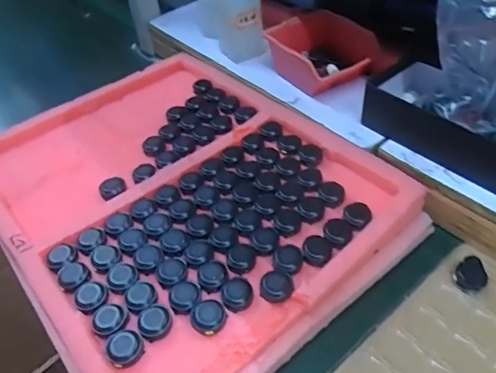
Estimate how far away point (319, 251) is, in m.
0.423
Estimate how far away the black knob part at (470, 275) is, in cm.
42.6
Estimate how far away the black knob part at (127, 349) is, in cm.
36.8
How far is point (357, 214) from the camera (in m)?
0.446
